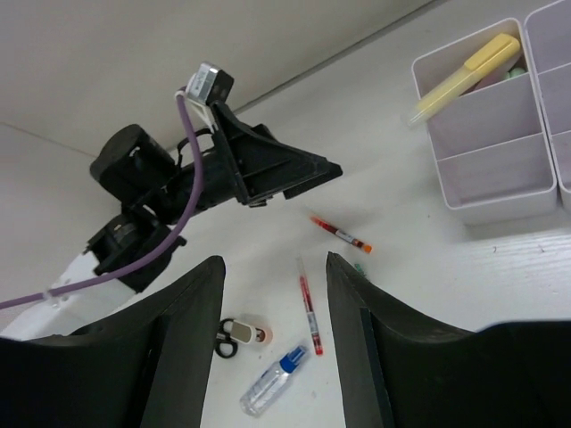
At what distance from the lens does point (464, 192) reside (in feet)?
1.342

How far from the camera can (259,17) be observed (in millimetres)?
573

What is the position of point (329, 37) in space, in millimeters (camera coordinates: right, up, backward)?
(74, 313, -613)

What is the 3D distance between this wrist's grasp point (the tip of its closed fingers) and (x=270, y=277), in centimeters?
43.2

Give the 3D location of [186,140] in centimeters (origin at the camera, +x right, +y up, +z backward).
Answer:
(-24.0, 18.3, -84.4)

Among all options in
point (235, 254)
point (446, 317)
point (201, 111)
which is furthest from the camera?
point (235, 254)

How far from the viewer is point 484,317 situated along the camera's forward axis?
373 mm

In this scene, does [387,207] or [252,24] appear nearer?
[387,207]

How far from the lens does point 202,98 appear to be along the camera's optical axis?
361 mm

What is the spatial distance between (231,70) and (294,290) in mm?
438

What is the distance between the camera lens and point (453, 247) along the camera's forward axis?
413mm

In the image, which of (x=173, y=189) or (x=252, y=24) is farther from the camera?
(x=252, y=24)

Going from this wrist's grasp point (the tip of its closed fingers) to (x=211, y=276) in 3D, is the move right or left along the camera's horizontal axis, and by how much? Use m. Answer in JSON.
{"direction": "left", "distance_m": 0.021}

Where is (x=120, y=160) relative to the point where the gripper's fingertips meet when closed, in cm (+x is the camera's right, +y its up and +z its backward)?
(-15.3, 7.2, -18.5)

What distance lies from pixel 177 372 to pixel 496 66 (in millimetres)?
368

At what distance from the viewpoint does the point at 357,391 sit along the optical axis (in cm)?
8.2

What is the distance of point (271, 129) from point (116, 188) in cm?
37.8

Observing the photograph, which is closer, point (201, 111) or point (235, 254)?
point (201, 111)

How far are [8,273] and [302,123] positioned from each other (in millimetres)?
732

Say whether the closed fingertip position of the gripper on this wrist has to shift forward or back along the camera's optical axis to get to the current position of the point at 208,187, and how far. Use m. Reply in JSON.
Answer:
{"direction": "forward", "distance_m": 0.227}

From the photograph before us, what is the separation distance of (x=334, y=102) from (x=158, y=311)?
56.4cm

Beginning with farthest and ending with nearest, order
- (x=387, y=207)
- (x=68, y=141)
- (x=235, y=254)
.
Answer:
(x=68, y=141), (x=235, y=254), (x=387, y=207)

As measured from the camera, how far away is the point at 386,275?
1.487ft

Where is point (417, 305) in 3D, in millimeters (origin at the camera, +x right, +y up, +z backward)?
(156, -106, -419)

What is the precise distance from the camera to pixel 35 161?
0.877 m

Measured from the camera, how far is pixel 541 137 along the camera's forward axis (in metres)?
0.308

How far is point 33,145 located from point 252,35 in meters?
0.658
